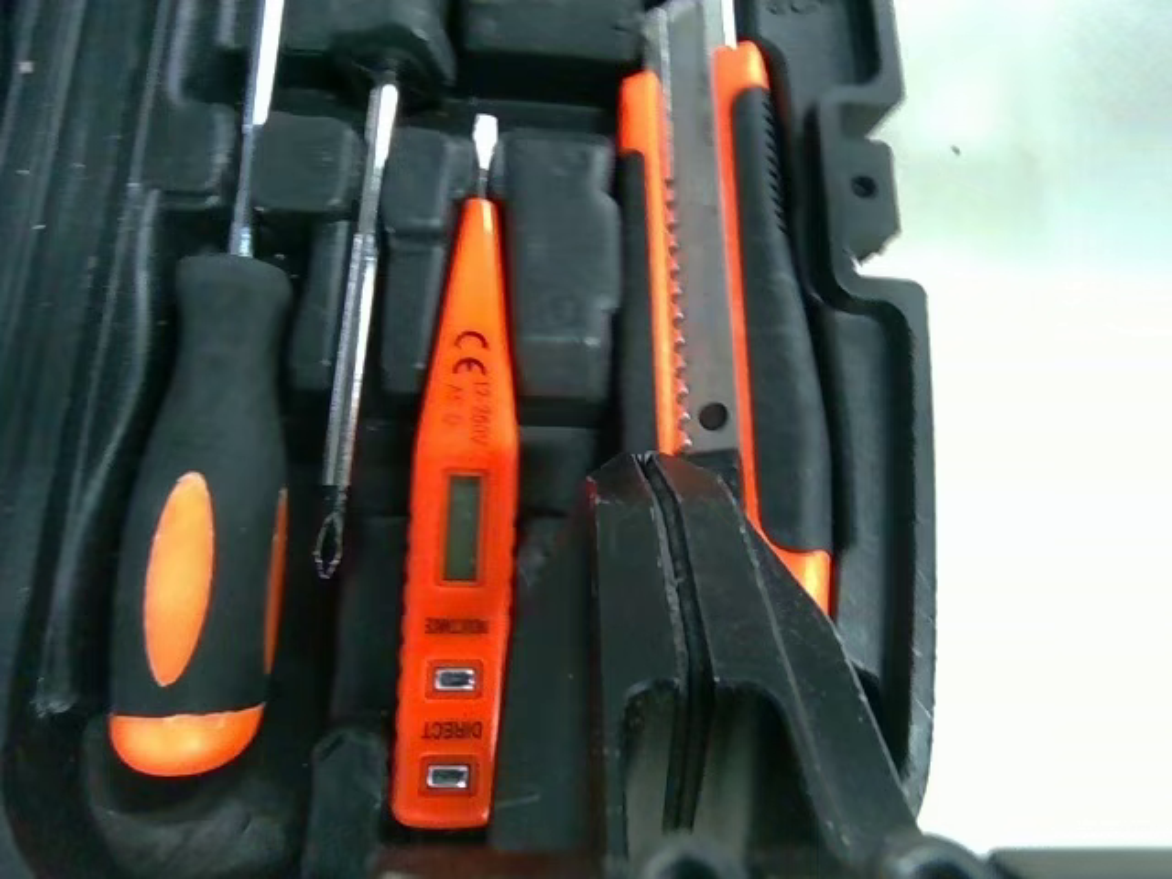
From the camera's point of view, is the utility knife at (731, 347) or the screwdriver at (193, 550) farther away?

The utility knife

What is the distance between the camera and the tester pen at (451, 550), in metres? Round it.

Around 0.12m

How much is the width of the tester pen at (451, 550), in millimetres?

Around 17mm

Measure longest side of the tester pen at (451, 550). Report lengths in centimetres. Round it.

Around 13cm

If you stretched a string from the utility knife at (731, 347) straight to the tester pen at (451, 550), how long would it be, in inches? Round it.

Around 2in

